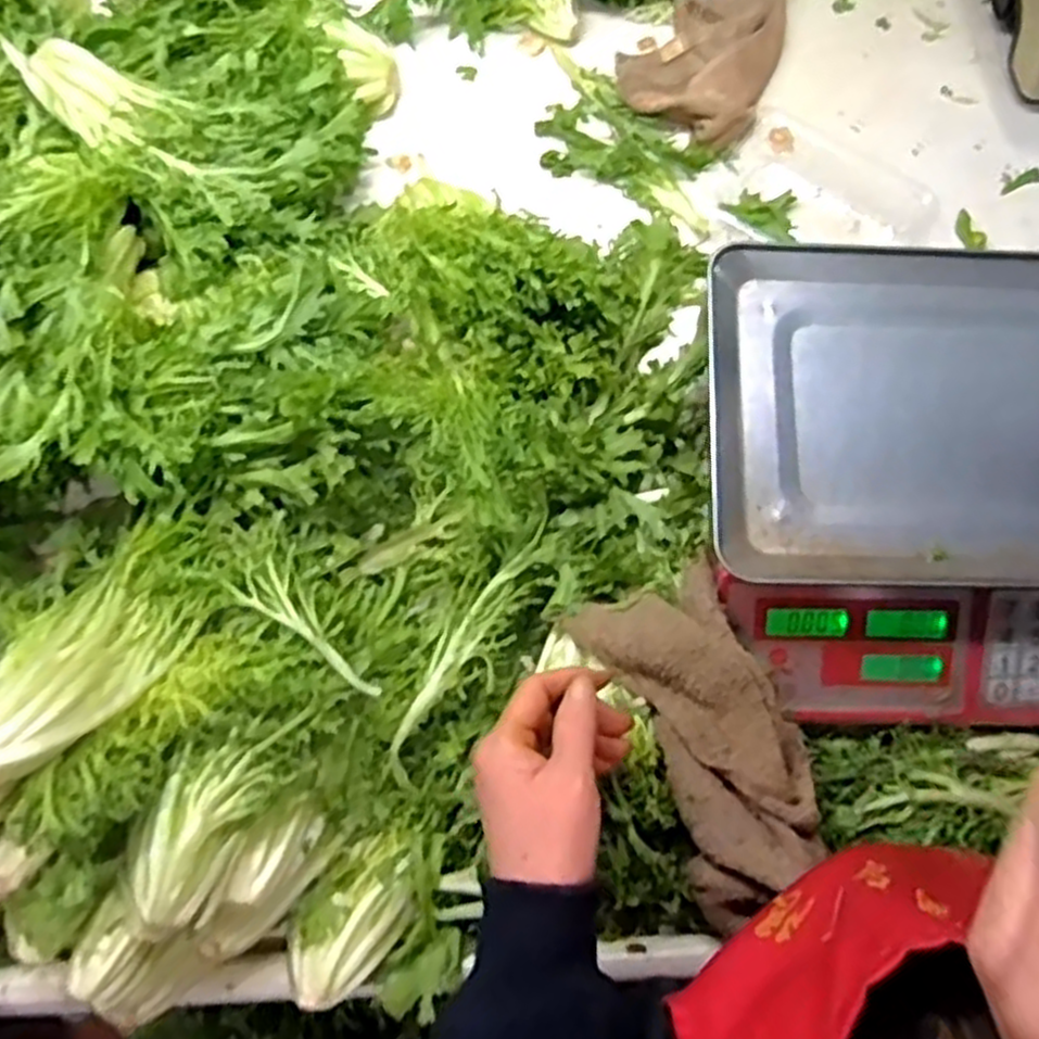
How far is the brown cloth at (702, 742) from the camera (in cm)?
52.3
